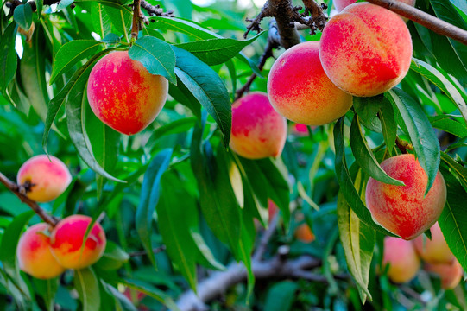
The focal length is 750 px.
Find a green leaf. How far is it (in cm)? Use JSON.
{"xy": [356, 242], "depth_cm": 67.5}
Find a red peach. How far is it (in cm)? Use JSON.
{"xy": [305, 87], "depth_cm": 60.2}
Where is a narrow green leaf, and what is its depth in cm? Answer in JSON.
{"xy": [150, 199], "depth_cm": 78.2}
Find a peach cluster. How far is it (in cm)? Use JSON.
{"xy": [59, 247], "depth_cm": 84.9}
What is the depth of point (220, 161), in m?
0.841
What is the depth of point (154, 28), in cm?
68.3
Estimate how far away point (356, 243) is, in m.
0.674
